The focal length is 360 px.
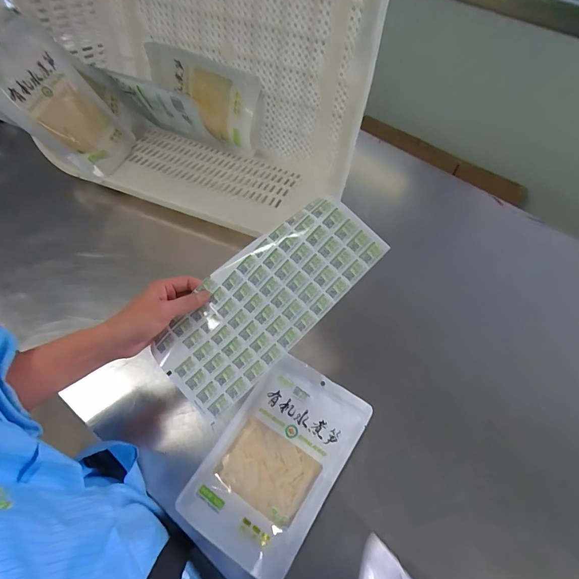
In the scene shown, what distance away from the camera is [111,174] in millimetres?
744

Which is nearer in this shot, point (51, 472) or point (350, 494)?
point (51, 472)

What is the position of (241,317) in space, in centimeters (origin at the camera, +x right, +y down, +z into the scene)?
(-6.0, 3.5, 44.9)

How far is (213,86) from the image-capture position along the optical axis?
74.5 cm

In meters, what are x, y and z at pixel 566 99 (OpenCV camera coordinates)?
(0.847, -0.581, 1.110)

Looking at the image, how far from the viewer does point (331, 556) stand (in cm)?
49.0

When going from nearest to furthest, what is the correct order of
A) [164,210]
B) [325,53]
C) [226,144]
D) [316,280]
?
[316,280] < [325,53] < [164,210] < [226,144]

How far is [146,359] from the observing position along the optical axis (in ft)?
1.874

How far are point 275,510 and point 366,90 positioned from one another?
0.527 metres

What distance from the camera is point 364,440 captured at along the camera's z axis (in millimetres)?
566

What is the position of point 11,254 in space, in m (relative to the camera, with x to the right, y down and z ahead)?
(-0.528, -0.067, 0.684)

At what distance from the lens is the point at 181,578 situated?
0.379 metres

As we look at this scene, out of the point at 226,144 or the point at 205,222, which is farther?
the point at 226,144

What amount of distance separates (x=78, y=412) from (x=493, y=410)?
0.645 metres

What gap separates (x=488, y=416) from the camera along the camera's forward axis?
555 mm

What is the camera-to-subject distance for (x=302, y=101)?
0.704m

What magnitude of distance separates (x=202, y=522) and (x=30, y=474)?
23.2cm

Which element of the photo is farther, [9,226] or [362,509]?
[9,226]

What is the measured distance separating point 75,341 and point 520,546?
607mm

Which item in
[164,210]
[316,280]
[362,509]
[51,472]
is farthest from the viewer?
[164,210]

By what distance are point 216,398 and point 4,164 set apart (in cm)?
85.7

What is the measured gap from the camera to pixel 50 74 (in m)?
0.653

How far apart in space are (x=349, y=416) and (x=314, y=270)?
0.234 m
